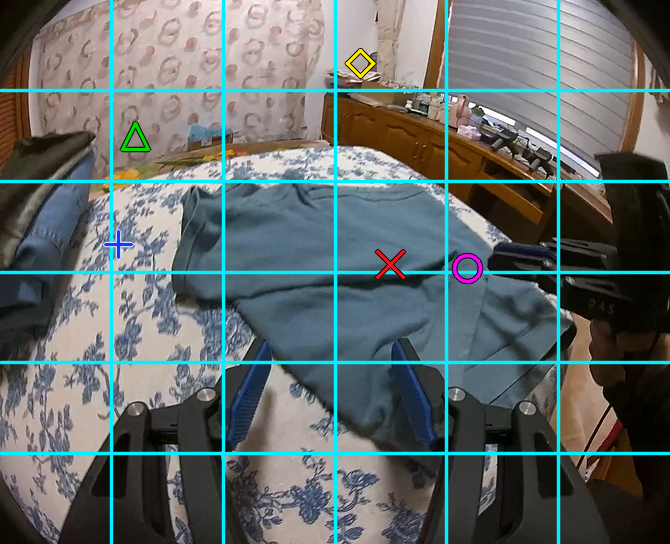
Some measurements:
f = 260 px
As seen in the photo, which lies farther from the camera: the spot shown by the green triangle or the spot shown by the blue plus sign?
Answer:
the spot shown by the green triangle
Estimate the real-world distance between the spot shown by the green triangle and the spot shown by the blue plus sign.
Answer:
around 188.7 cm
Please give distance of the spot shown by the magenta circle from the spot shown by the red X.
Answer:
around 7.6 cm
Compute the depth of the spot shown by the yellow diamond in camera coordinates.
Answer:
around 172.7 cm
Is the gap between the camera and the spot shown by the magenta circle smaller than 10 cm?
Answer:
no
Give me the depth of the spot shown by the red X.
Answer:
around 19.2 cm
